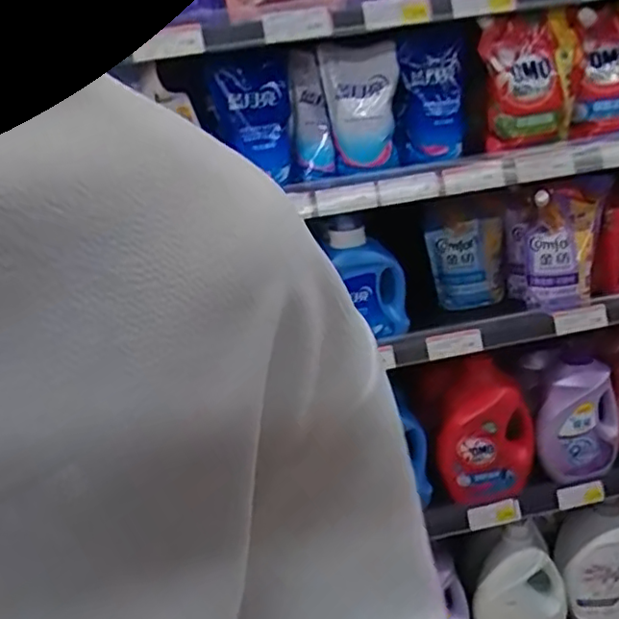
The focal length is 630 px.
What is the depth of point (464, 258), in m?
1.129
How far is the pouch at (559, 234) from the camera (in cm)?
108.6
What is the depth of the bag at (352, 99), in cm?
96.0
